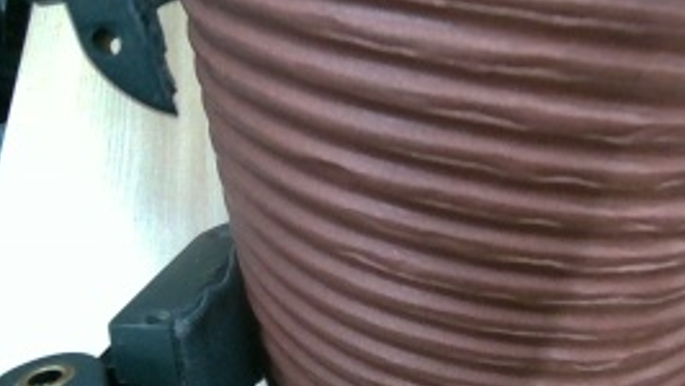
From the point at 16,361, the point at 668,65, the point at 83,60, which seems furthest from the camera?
the point at 83,60

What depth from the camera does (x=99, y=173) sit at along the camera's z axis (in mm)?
225

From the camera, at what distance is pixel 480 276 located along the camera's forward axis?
0.168 feet

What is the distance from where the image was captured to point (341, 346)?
62 millimetres

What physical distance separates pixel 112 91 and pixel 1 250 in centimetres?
7.8

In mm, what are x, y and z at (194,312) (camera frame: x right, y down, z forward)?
(-18, 15, 70)

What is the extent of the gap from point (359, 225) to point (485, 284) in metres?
0.01

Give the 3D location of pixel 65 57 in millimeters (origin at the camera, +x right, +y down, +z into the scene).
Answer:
(-120, -59, 268)

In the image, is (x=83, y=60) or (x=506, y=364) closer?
(x=506, y=364)

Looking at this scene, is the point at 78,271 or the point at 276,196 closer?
the point at 276,196

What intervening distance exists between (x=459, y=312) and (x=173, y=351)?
0.03 metres

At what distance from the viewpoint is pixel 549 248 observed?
49 mm

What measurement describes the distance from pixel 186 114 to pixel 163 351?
18.0 centimetres

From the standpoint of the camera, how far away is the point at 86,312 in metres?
0.19

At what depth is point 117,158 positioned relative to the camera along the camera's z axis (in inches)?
8.99

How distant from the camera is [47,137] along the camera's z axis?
0.788 ft

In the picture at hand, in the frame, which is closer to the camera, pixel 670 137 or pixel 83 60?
pixel 670 137

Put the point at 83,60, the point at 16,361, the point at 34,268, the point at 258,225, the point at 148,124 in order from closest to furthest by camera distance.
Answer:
the point at 258,225
the point at 16,361
the point at 34,268
the point at 148,124
the point at 83,60

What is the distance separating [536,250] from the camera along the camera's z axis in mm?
49

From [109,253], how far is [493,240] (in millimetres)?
180

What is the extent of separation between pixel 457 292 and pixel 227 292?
36mm

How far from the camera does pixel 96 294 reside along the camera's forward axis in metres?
0.19

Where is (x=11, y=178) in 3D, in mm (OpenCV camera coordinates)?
(-123, -5, 230)
